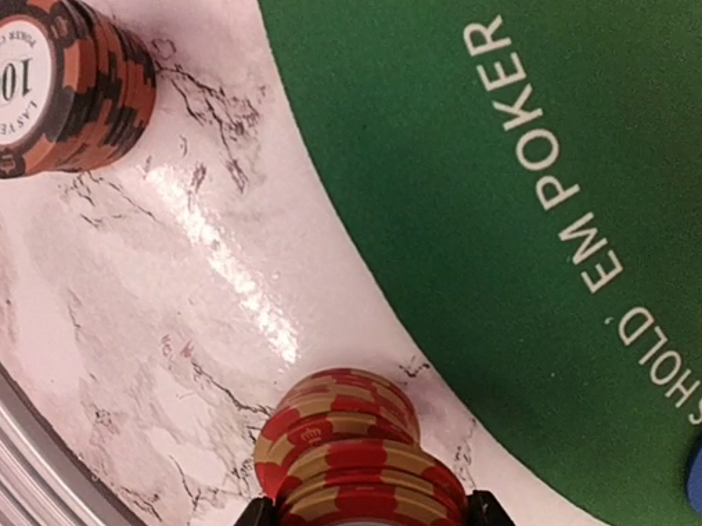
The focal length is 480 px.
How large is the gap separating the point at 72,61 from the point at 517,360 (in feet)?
0.39

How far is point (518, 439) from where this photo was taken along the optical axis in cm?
11.8

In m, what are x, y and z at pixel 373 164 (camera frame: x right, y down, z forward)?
(0.005, -0.022, 0.107)

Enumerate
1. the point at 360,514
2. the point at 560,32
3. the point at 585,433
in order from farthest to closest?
1. the point at 585,433
2. the point at 560,32
3. the point at 360,514

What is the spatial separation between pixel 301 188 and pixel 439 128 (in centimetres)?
3.5

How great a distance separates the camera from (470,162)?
0.10m

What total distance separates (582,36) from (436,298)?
73 millimetres

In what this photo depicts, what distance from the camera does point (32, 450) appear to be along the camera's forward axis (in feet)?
0.46

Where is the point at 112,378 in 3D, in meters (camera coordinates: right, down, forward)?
(-0.071, 0.034, 0.128)

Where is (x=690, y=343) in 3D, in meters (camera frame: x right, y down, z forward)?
(0.095, 0.022, 0.109)

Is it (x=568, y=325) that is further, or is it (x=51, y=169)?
(x=568, y=325)

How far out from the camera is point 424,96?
0.10 m

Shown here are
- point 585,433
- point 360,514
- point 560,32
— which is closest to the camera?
point 360,514

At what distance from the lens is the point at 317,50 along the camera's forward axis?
0.336 feet

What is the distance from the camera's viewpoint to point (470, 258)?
10.9 cm

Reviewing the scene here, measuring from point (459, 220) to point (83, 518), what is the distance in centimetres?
17.2

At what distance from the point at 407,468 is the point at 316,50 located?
3.57 inches

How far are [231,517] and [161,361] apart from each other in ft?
0.18

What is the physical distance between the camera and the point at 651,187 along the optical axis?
102 millimetres

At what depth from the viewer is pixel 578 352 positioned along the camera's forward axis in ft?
0.37

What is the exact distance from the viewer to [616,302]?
0.11 meters

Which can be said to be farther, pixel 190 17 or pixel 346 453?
pixel 190 17

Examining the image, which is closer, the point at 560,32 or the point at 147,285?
the point at 560,32
